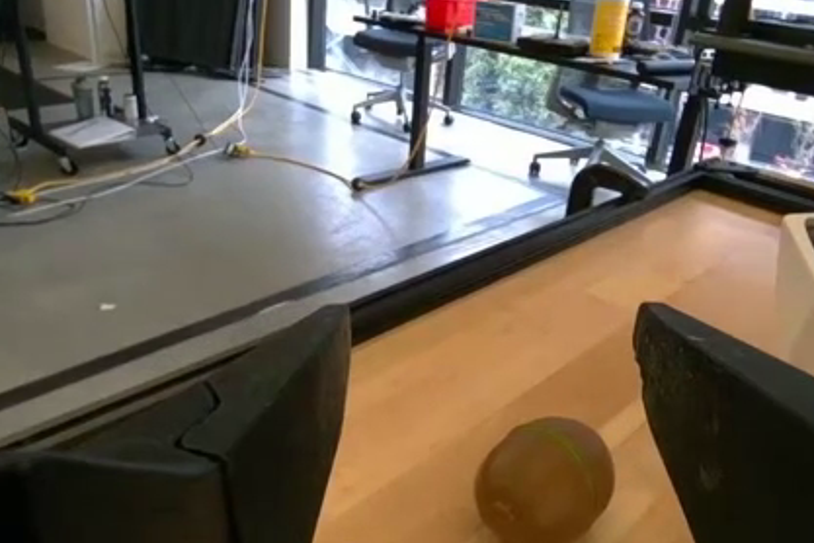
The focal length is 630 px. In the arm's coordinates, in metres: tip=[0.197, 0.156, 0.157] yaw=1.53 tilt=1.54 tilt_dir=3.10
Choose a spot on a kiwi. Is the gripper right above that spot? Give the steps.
Kiwi: at (545, 479)
Going straight down, the gripper lands: below the picture
Gap right in the picture ≈ 0.051 m
Gap up in the picture ≈ 0.110 m
Picture right, in the arm's axes = (cos(yaw), sin(yaw)) = (cos(1.53), sin(1.53)) = (0.041, 0.999)
Picture up, in the arm's axes = (-sin(yaw), cos(yaw)) = (-0.999, 0.041)
Move = gap right * picture right + gap up * picture up = 0.051 * (0.041, 0.999) + 0.110 * (-0.999, 0.041) = (-0.108, 0.055) m
Target = tip + move = (0.197, 0.156) + (-0.108, 0.055) = (0.089, 0.211) m
Distance to move = sqrt((-0.108)^2 + 0.055^2) = 0.121 m
Lined up (within 0.02 m)? 0.121 >= 0.02, so no
